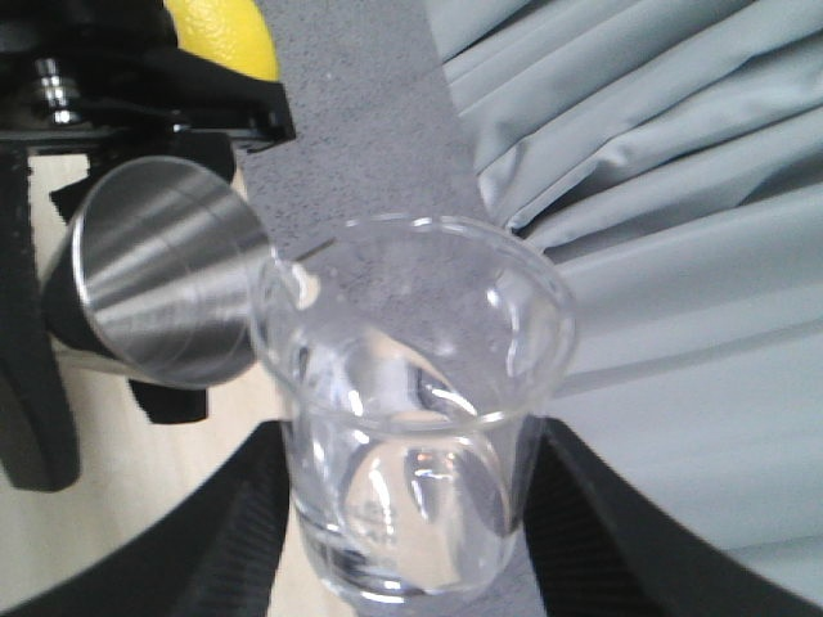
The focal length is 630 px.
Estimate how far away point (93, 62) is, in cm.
12.6
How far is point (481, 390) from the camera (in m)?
0.11
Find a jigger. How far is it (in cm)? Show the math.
Location: (161, 251)
Edge pixels: (137, 378), (183, 160)
Size in the image = √((183 − 137)² + (378 − 160)²) = 223 px
Actual size ≈ 4.3 cm
Distance = focal length × actual size ÷ size in the image = 630 × 4.3 ÷ 223 = 12.1 cm
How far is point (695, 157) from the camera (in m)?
0.52
